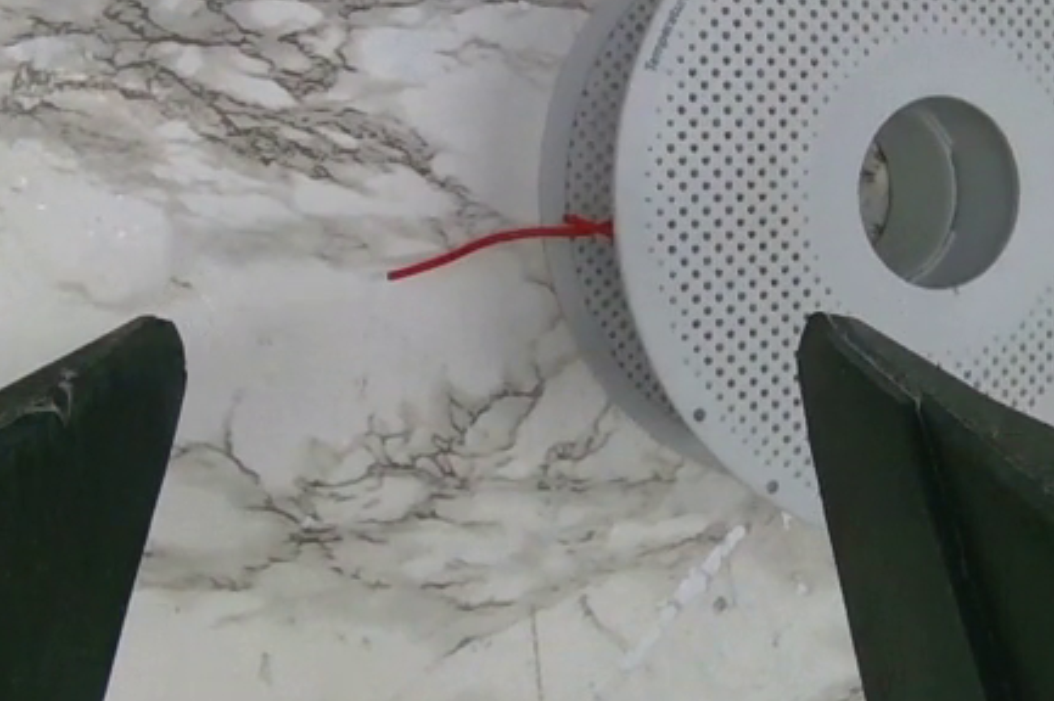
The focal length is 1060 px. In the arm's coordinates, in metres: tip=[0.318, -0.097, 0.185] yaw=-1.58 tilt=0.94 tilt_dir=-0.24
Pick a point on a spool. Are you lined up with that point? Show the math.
Spool: pixel (746, 96)
Spot straight below the gripper: (344, 288)
Gap right in the image ≈ 0.095 m
Gap up in the image ≈ 0.052 m
Image right, in the arm's axes = (cos(yaw), sin(yaw)) = (cos(-1.58), sin(-1.58)) = (-0.009, -1.000)
Image up, in the arm's axes = (-sin(yaw), cos(yaw)) = (1.000, -0.009)
Move = gap right × image right + gap up × image up = 0.095 × (-0.009, -1.000) + 0.052 × (1.000, -0.009) = (0.051, -0.095) m
Goal = tip + move = (0.318, -0.097) + (0.051, -0.095) = (0.369, -0.192) m
Distance to move = √(0.051² + (-0.095)²) = 0.108 m
Lined up (within 0.02 m)? 0.108 ≥ 0.02, so no
